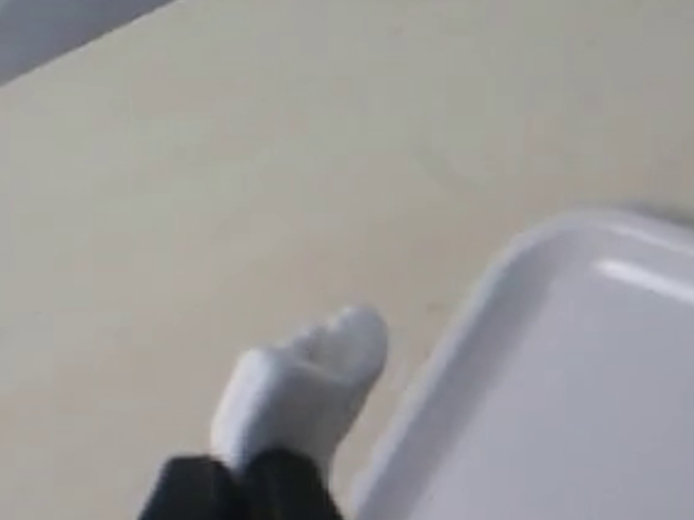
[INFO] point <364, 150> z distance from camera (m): 0.420
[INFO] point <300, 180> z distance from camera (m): 0.426
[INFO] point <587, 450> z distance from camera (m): 0.331
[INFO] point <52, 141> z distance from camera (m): 0.496
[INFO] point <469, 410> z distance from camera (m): 0.350
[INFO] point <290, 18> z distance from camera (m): 0.469
